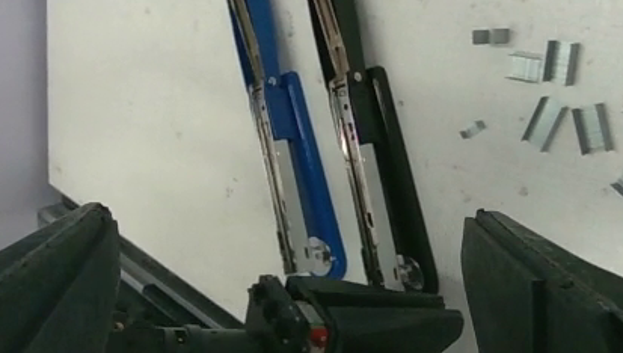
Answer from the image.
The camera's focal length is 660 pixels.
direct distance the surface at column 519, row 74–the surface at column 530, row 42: 0.7in
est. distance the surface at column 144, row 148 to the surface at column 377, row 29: 12.6in
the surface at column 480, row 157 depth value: 14.7in
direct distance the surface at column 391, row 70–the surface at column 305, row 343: 7.4in
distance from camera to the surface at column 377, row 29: 16.2in
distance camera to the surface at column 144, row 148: 25.4in
